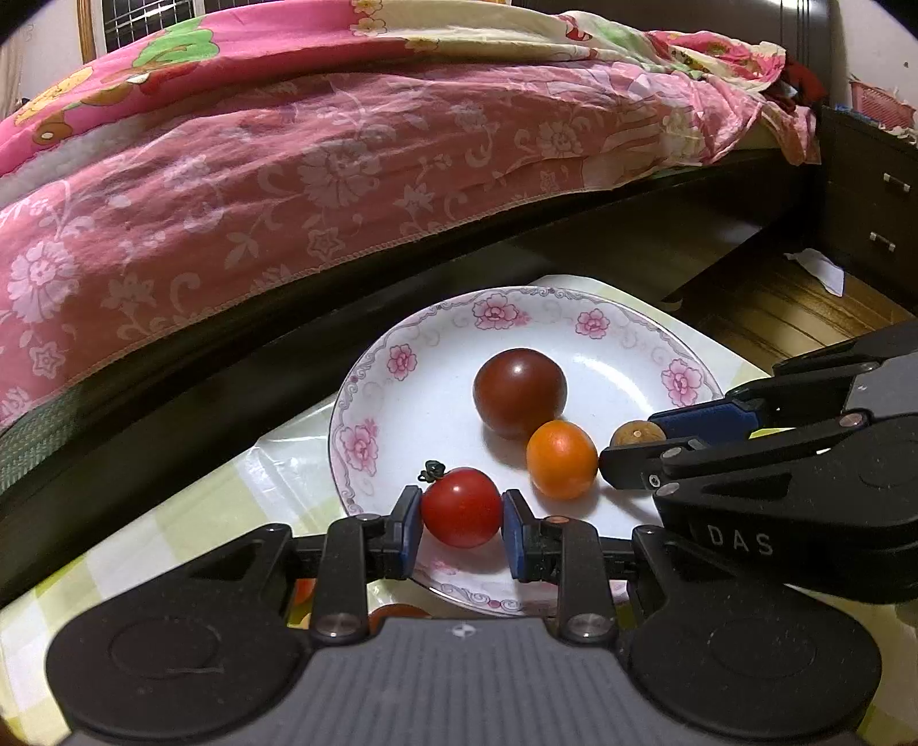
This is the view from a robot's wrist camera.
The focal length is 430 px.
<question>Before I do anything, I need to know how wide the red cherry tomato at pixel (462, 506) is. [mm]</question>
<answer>28 millimetres, roughly.</answer>
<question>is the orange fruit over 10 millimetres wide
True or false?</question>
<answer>true</answer>
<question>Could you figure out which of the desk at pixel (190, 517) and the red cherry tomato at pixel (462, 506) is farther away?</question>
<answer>the desk</answer>
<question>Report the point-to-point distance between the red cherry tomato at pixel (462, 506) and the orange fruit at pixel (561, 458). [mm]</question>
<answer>They're about 49 millimetres apart.</answer>
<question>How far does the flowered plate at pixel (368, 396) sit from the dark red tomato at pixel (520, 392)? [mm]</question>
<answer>I'd say 74 millimetres.</answer>
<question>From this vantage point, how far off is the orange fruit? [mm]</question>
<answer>Its depth is about 168 millimetres.</answer>
